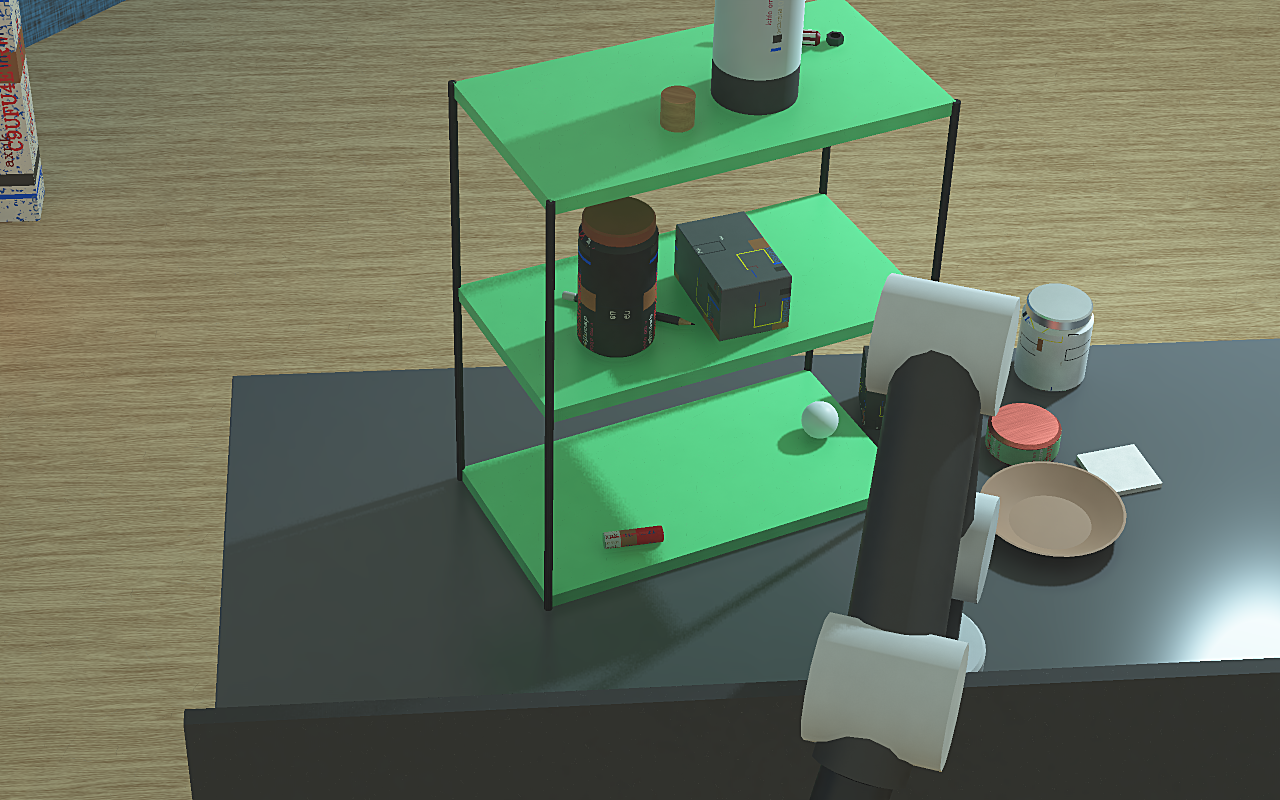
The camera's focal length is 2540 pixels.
i need the depth for the jar @ (617, 277)
Give it in m. 2.55
For the surface at (625, 239) and the can @ (1023, 434), whose distance to the camera is larger? can @ (1023, 434)
From where this photo was taken, how far away is the battery @ (633, 537)? Give it in m. 2.76
